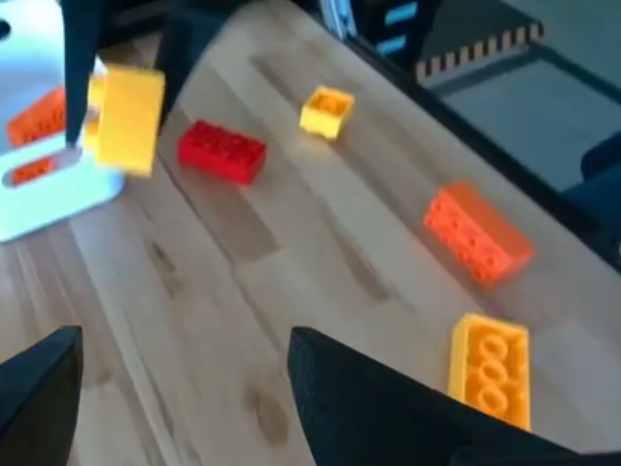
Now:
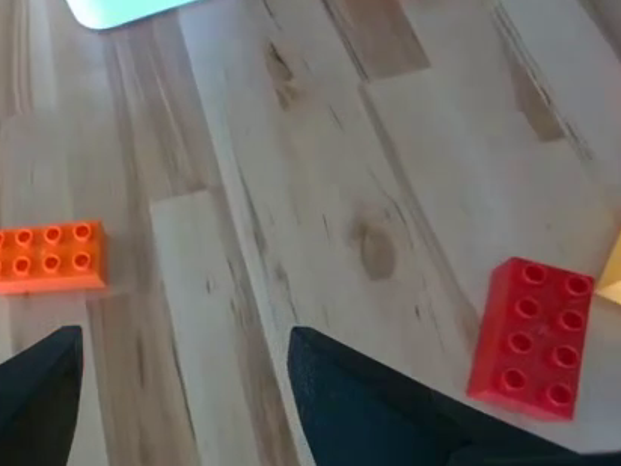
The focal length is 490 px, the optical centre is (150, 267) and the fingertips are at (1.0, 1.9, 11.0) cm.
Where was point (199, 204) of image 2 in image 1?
[109, 393]
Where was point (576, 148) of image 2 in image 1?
[402, 305]
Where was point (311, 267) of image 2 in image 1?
[218, 442]
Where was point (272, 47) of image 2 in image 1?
[154, 245]
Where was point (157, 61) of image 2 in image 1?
[56, 265]
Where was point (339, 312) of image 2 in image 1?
out of view
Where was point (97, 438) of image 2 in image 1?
out of view
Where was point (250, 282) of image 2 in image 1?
out of view
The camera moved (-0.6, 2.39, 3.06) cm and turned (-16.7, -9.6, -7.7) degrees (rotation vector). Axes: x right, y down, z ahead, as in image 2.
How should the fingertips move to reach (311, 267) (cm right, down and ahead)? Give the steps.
In image 1: (218, 442)
Lens distortion: small
Corrected for the turn = (218, 442) rotated by (16.7, 9.6, 7.7) degrees = (283, 308)
Disparity in y = 308 - 267 = 41 px
Pixels from centre = 308 - 267 = 41 px
Depth = (focal length * move down - pixels from centre * move ahead) / disparity = (490 * 2.39 - 41 * 3.06) / 41 = (1171.1 - 125.46) / 41 = 1045.64 / 41 = 25.5 cm
Right of the camera = (x - centre x) * depth / focal length = (311 - 150) * 25.5 / 490 = 8.4 cm
Down from the camera = (y - centre y) * depth / focal length = (267 - 267) * 25.5 / 490 = 0.0 cm
Offset = (right, down, depth) - fingertips = (8.4, 0.0, 25.5) - (1.0, 1.9, 11.0) = (7.4, -1.9, 14.5) cm
If I closed now, would that point be between the fingertips? no
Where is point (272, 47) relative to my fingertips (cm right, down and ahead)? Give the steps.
In image 1: (154, 245)
Lens distortion: small
Corrected for the turn = (154, 245) rotated by (16.7, 9.6, 7.7) degrees = (253, 101)
Disparity in y = 101 - 47 = 54 px
Pixels from centre = 101 - 267 = -166 px
Depth = (focal length * move down - pixels from centre * move ahead) / disparity = (490 * 2.39 - (-166) * 3.06) / 54 = (1171.1 - (-507.96)) / 54 = 1679.06 / 54 = 31.1 cm
Right of the camera = (x - centre x) * depth / focal length = (272 - 150) * 31.1 / 490 = 7.7 cm
Down from the camera = (y - centre y) * depth / focal length = (47 - 267) * 31.1 / 490 = -14.0 cm
Offset = (right, down, depth) - fingertips = (7.7, -14.0, 31.1) - (1.0, 1.9, 11.0) = (6.7, -15.9, 20.1) cm
If I closed now, would that point be between the fingertips? no
